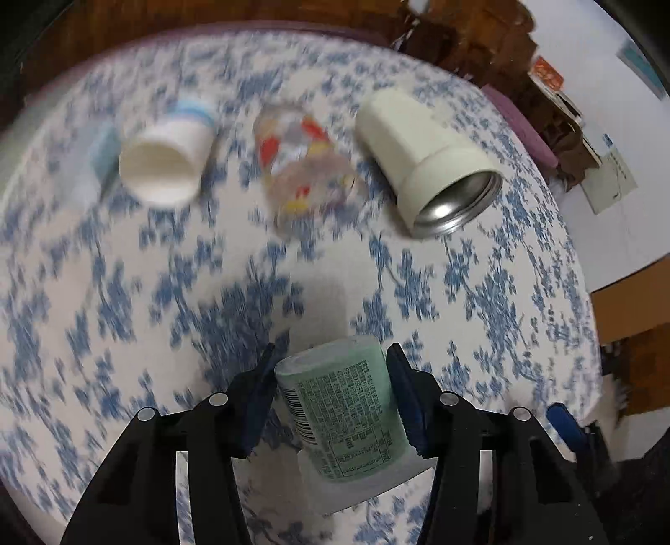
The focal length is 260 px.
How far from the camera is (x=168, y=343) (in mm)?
141

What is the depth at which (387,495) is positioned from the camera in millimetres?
140

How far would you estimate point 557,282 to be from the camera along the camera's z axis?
0.270 m

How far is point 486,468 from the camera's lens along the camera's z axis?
161 millimetres

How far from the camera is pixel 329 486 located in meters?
0.082

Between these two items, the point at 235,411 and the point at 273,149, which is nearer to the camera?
the point at 235,411

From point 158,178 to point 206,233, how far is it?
0.200 ft

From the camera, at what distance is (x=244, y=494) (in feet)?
0.393

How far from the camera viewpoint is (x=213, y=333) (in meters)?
0.152

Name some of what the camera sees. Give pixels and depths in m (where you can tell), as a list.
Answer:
- clear glass (302,168)
- white paper cup (166,162): 0.135 m
- green cup (344,403): 0.088 m
- cream tumbler (427,164): 0.153 m
- floral tablecloth (461,294): 0.211 m

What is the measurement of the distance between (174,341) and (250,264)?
76 millimetres

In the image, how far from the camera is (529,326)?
0.225 meters

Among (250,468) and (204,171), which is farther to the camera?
(204,171)

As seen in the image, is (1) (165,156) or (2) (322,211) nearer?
(1) (165,156)

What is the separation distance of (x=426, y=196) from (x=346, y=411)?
13.8 centimetres

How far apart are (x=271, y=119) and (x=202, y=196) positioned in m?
0.082

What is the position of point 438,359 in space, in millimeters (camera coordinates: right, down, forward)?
(81, 58, 185)

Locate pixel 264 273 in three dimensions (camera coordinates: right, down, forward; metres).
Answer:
(-0.049, -0.008, 0.174)
